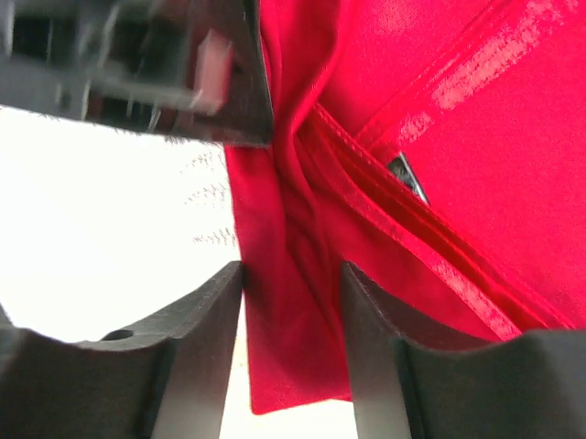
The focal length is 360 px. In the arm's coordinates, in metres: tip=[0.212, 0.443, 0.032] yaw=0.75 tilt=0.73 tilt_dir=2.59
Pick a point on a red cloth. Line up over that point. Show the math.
Red cloth: at (471, 87)
Spot straight below the gripper: (289, 269)
Error right in the picture ≈ 0.066 m
Error up in the picture ≈ 0.071 m
Picture right, in the arm's axes = (cos(yaw), sin(yaw)) = (cos(0.75), sin(0.75)) = (0.732, 0.682)
Picture up, in the arm's axes = (-sin(yaw), cos(yaw)) = (-0.682, 0.732)
Move = error right × picture right + error up × picture up = 0.066 × (0.732, 0.682) + 0.071 × (-0.682, 0.732) = (0.000, 0.097) m
New position = tip + move = (0.212, 0.443) + (0.000, 0.097) = (0.212, 0.540) m
Length of the move = √(0.000² + 0.097²) = 0.097 m
Lined up before the move (within 0.02 m)? 0.097 ≥ 0.02, so no
